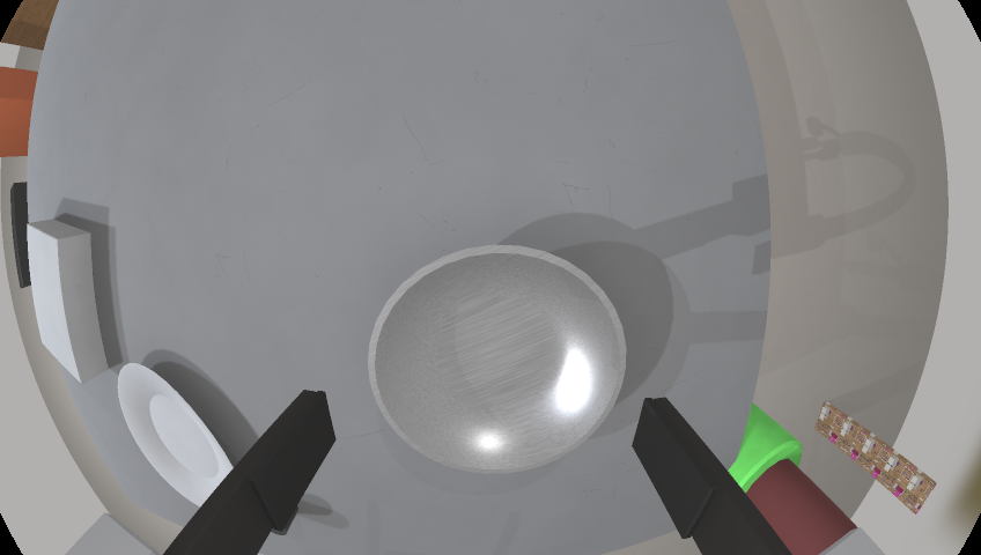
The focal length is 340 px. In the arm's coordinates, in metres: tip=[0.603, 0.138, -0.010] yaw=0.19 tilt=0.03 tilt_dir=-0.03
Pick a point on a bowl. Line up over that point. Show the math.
Bowl: at (496, 359)
Where the gripper would land: (481, 326)
Offset right in the image ≈ 0.007 m
Offset up in the image ≈ -0.017 m
Image right, in the arm's axes = (cos(yaw), sin(yaw)) = (cos(0.19), sin(0.19)) = (0.982, 0.189)
Image up, in the arm's axes = (-sin(yaw), cos(yaw)) = (-0.189, 0.982)
Move = offset right × image right + offset up × image up = 0.007 × (0.982, 0.189) + (-0.017) × (-0.189, 0.982) = (0.010, -0.015) m
New position = tip + move = (0.603, 0.138) + (0.010, -0.015) = (0.613, 0.123) m
Length of the move = √(0.010² + (-0.015)²) = 0.018 m
Already lined up (within 0.02 m)? 0.018 < 0.02, so yes
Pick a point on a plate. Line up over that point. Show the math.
Plate: at (171, 434)
Where the gripper would land: (481, 326)
Offset right in the image ≈ -0.251 m
Offset up in the image ≈ -0.111 m
Image right, in the arm's axes = (cos(yaw), sin(yaw)) = (cos(0.19), sin(0.19)) = (0.982, 0.189)
Image up, in the arm's axes = (-sin(yaw), cos(yaw)) = (-0.189, 0.982)
Move = offset right × image right + offset up × image up = -0.251 × (0.982, 0.189) + (-0.111) × (-0.189, 0.982) = (-0.226, -0.156) m
New position = tip + move = (0.603, 0.138) + (-0.226, -0.156) = (0.377, -0.018) m
Length of the move = √((-0.226)² + (-0.156)²) = 0.275 m
Already lined up (within 0.02 m)? 0.275 ≥ 0.02, so no
